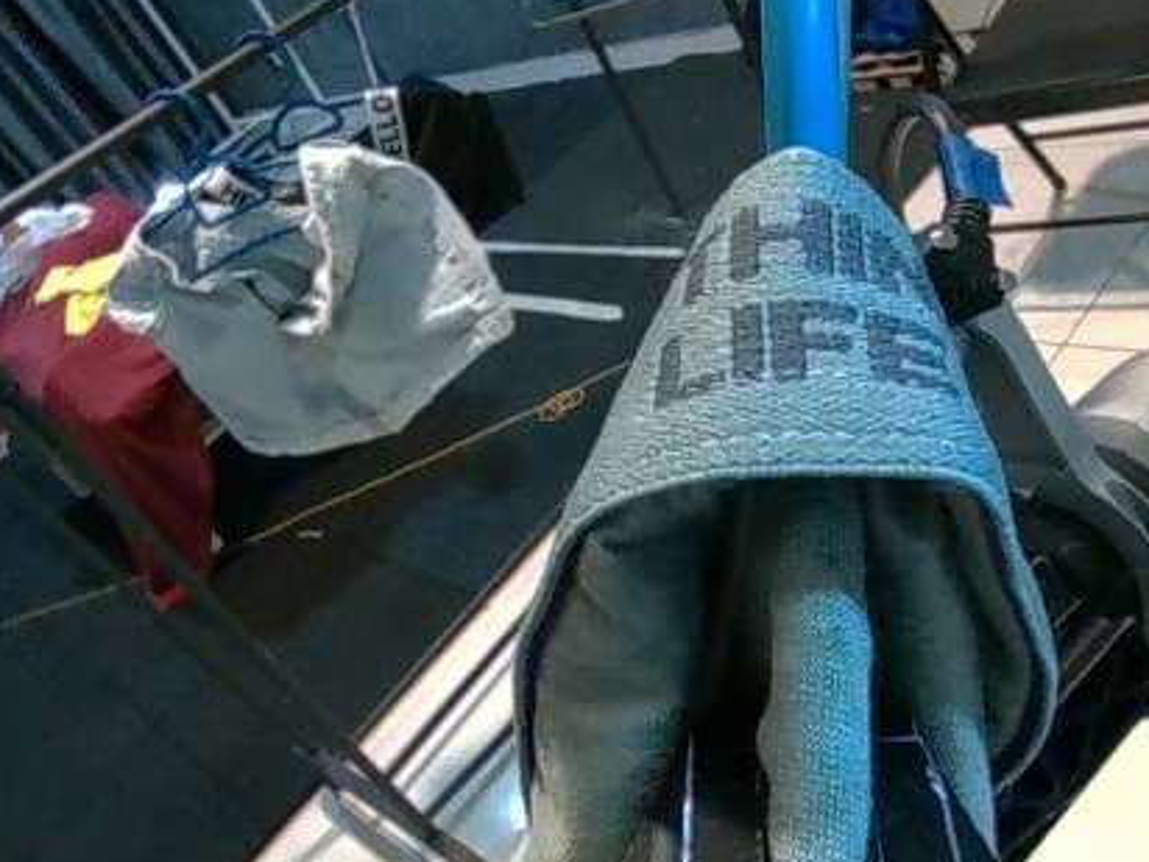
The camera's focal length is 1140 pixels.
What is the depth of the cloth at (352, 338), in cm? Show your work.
Real size ≈ 24.4 cm
Edge pixels: (243, 213), (415, 411)
Apparent size = √((415 - 243)² + (411 - 213)²) = 262 px
Distance = focal length × real size / apparent size = 1140 × 24.4 / 262 = 106.2 cm
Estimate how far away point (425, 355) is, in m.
1.103
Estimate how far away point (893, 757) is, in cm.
8.3
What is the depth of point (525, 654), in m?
0.106
